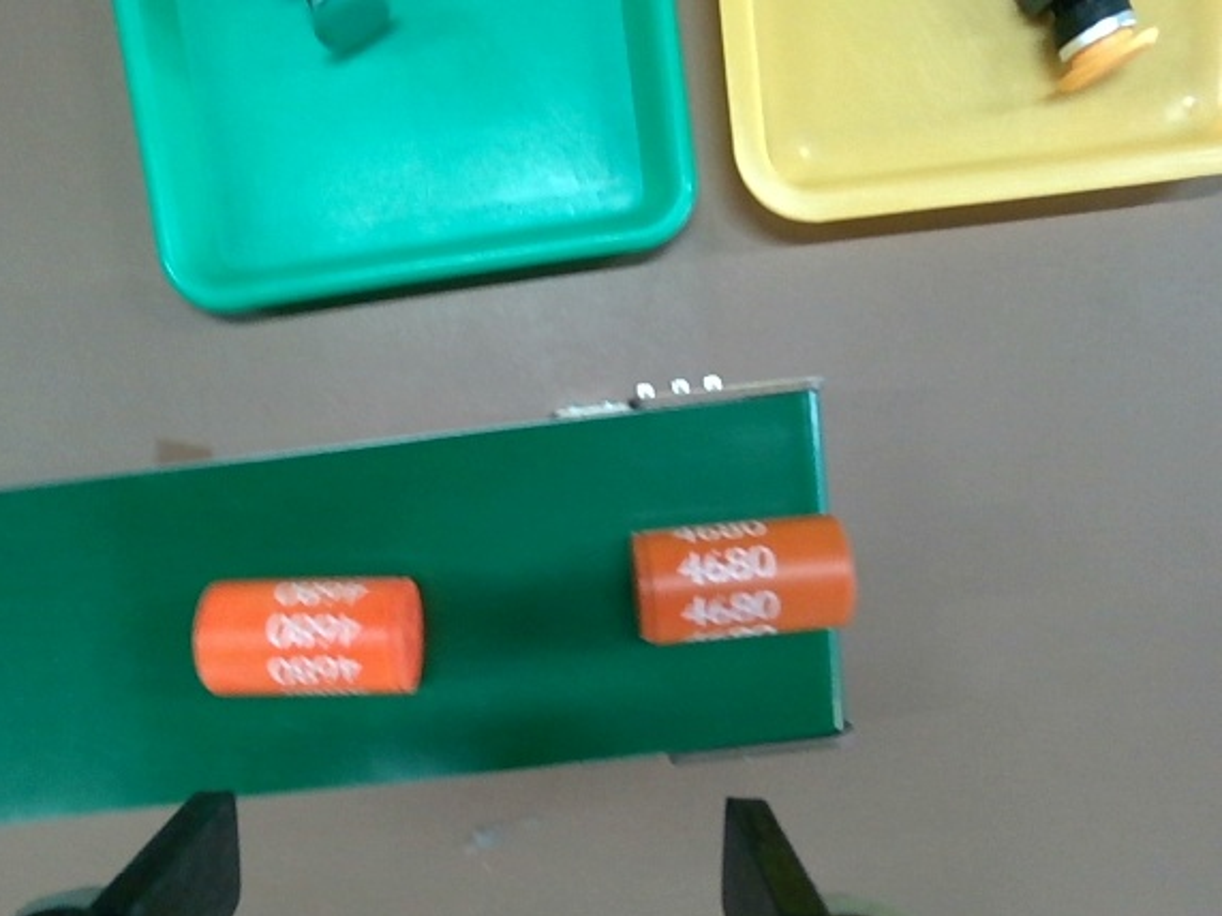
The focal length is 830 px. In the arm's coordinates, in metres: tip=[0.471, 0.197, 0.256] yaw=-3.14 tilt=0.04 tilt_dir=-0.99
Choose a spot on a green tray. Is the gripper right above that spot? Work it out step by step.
Green tray: at (497, 138)
Where the gripper would land: (523, 621)
Offset right in the picture ≈ -0.012 m
Offset up in the picture ≈ 0.224 m
Picture right, in the arm's axes = (cos(yaw), sin(yaw)) = (cos(-3.14), sin(-3.14)) = (-1.000, -0.002)
Picture up, in the arm's axes = (-sin(yaw), cos(yaw)) = (0.002, -1.000)
Move = offset right × picture right + offset up × picture up = -0.012 × (-1.000, -0.002) + 0.224 × (0.002, -1.000) = (0.012, -0.224) m
Goal = tip + move = (0.471, 0.197) + (0.012, -0.224) = (0.483, -0.027) m
Distance to move = √(0.012² + (-0.224)²) = 0.224 m
Lined up (within 0.02 m)? 0.224 ≥ 0.02, so no
